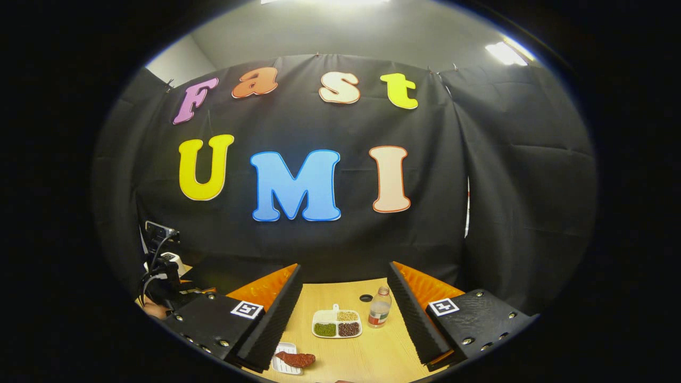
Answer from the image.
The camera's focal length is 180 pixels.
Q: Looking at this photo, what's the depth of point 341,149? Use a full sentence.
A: As far as I can tell, point 341,149 is 25.1 in from the camera.
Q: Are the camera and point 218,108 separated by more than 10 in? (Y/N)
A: Y
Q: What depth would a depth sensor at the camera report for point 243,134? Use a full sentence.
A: From where the picture was taken, point 243,134 is about 22.0 in away.
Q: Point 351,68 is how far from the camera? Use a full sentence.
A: Point 351,68 has a depth from the camera of 24.7 in.
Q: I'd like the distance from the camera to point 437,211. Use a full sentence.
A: In this image, the depth of point 437,211 is roughly 27.3 in.
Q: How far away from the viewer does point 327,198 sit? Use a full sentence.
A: The range from the camera to point 327,198 is 25.1 in.
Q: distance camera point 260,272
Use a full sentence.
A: The scene depth at point 260,272 is 23.7 in.
